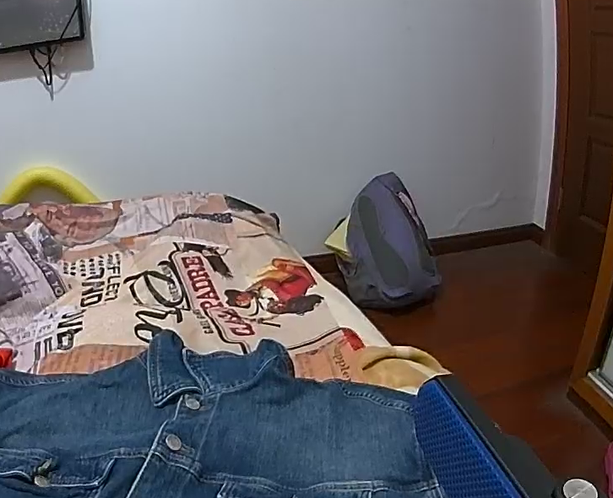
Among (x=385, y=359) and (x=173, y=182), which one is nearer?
(x=385, y=359)

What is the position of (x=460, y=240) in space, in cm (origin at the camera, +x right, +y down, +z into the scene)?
(69.1, -3.2, 225.6)

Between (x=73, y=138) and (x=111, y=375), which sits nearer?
(x=111, y=375)

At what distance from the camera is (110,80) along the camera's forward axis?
5.095 ft

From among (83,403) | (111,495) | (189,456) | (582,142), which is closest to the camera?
(111,495)

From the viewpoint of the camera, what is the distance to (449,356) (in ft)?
5.084

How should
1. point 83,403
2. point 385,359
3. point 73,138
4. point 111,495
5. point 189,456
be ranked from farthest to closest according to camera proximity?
point 73,138 → point 385,359 → point 83,403 → point 189,456 → point 111,495

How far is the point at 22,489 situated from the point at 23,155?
4.851 feet

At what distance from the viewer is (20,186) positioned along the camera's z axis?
1561 millimetres

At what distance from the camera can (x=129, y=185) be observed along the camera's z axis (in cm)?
170.7

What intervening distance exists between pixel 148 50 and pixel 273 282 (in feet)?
3.510

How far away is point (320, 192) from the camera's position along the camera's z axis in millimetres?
1947

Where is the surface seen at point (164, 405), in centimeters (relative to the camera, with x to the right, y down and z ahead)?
(-14.8, 17.0, 52.9)

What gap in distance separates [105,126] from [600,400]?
171.1 centimetres

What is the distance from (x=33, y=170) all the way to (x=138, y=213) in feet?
2.626

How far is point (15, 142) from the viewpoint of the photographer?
1518 millimetres

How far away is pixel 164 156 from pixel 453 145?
45.69 inches

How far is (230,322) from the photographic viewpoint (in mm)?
721

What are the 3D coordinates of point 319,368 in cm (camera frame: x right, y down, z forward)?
(1.9, 14.6, 63.2)

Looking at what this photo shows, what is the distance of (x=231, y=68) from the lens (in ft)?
5.479

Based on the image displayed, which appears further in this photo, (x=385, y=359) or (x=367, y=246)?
(x=367, y=246)

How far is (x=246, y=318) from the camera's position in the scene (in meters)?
0.763

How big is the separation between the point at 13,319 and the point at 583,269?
6.987ft
